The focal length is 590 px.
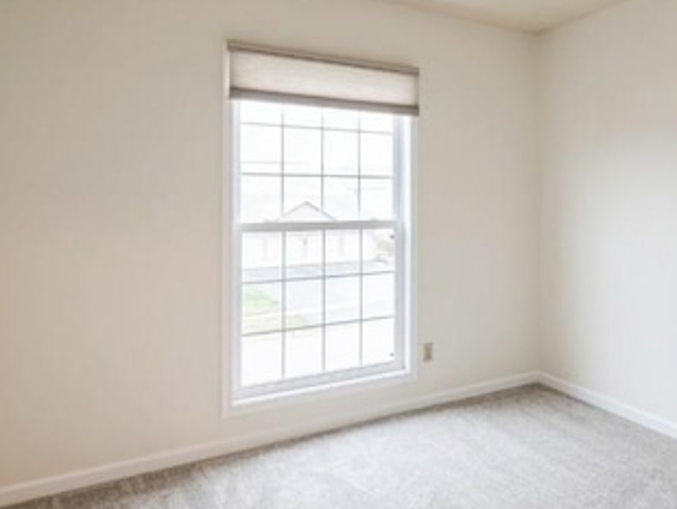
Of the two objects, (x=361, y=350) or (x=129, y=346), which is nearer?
(x=129, y=346)

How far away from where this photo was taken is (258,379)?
3.48 metres

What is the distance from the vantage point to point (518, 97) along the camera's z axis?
3.89 m

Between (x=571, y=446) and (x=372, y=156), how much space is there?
2.00 m

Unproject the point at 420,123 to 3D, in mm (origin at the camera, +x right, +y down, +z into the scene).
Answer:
(530, -825, 3614)

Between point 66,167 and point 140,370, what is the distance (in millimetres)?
1010

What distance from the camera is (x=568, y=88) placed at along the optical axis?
12.0ft

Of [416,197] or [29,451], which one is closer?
[29,451]

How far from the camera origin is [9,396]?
9.73 feet

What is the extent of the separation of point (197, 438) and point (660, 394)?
2.47 m

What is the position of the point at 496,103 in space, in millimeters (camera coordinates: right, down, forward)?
(1089, -1029, 3826)

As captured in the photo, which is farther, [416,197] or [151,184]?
[416,197]

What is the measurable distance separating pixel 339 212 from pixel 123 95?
1.28 meters

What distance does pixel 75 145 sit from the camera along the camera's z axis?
2943 mm

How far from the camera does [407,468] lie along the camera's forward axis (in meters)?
2.98

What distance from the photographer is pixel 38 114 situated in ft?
9.45

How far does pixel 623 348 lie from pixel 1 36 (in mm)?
3522

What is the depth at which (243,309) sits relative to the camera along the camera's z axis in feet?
11.1

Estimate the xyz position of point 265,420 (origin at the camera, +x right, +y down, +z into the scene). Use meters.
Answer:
(-0.34, 0.86, 3.40)

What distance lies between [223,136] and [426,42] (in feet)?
4.56

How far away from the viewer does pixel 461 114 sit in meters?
3.73
